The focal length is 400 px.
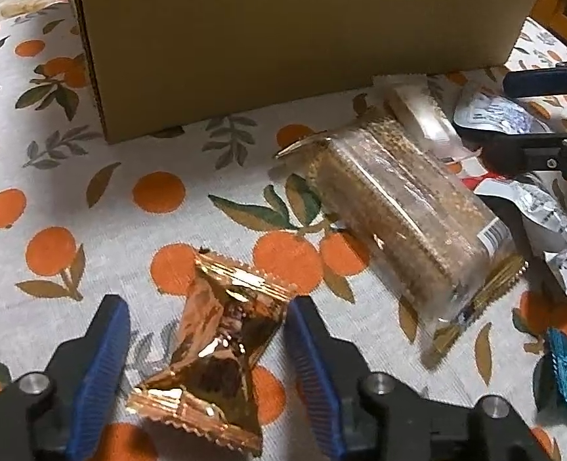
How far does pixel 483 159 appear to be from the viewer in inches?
7.65

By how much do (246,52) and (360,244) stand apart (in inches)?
3.54

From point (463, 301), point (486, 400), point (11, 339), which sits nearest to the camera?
point (486, 400)

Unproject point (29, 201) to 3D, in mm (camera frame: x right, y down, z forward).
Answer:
(-100, -10, 137)

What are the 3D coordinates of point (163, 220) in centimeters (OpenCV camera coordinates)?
(-4.4, -0.4, 14.4)

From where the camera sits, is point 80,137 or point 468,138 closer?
point 80,137

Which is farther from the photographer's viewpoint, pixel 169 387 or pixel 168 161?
pixel 168 161

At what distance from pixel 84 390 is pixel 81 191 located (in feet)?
0.318

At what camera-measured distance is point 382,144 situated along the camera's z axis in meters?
0.152

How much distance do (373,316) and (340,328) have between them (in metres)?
0.013

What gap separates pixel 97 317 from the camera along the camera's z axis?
9.9cm

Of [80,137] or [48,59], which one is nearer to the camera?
[80,137]

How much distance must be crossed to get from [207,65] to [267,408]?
12.9 centimetres

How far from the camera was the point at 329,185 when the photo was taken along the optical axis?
0.154 metres

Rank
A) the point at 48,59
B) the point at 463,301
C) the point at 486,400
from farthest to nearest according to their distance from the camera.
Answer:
the point at 48,59 → the point at 463,301 → the point at 486,400

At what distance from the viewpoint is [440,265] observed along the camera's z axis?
12.6 centimetres

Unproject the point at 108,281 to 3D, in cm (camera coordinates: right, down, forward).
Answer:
(-5.8, 1.8, 12.6)

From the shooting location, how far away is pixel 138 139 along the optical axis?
0.540ft

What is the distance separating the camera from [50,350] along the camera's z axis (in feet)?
0.354

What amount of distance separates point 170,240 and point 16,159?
3.36 inches

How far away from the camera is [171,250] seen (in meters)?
0.137

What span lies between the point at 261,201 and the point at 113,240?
58mm

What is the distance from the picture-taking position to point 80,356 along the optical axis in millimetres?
81
